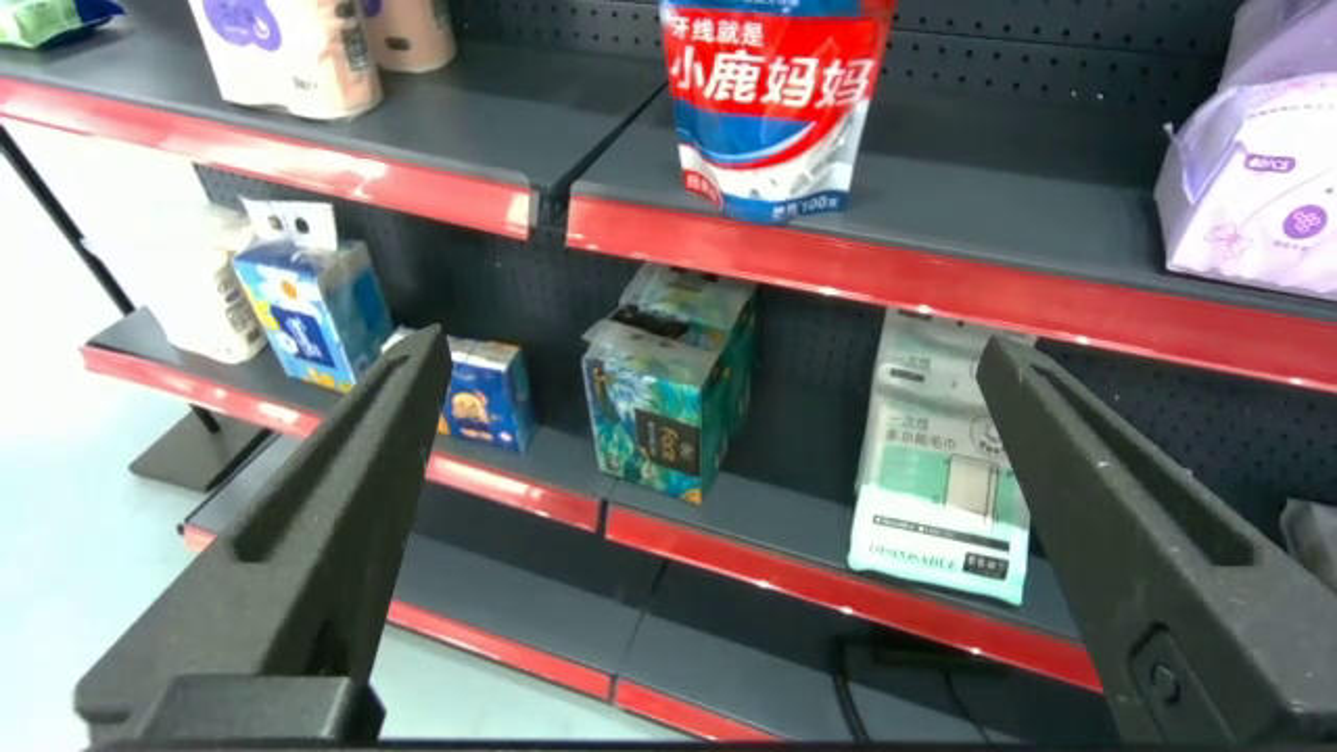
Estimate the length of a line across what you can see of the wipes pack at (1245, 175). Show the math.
Physical size ≈ 12.2 cm
Opposite edges: (1245, 82), (1245, 285)
Size in the image = 285 - 82 = 203 px
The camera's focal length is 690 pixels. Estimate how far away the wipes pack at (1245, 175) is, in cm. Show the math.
Distance from the camera = focal length * physical size / size in the image = 690 * 12.2 / 203 = 41.5 cm
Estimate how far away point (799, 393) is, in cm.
89.9
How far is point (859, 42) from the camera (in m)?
0.41
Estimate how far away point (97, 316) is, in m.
1.61
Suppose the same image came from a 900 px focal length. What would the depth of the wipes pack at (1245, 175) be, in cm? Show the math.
Distance from the camera = focal length * physical size / size in the image = 900 * 12.2 / 203 = 54.1 cm
